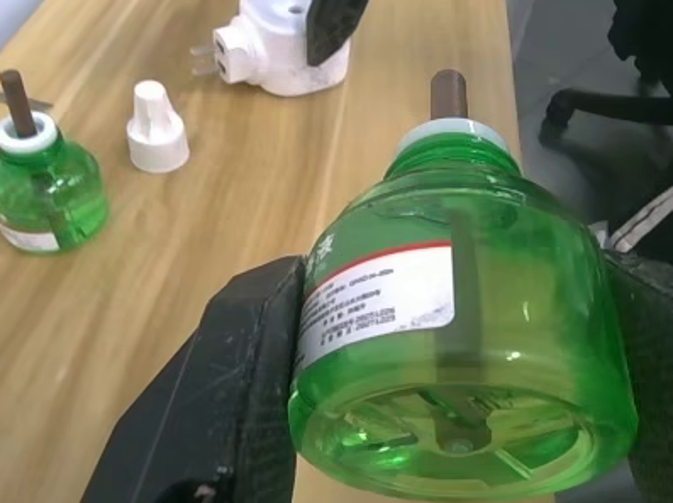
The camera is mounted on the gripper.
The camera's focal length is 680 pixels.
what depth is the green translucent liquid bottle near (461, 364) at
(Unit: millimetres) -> approx. 67 mm
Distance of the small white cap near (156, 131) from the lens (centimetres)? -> approx. 31 cm
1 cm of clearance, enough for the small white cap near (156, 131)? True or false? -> false
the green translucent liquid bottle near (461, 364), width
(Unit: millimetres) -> approx. 38 mm
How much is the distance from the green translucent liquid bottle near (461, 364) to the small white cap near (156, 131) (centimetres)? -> approx. 27 cm
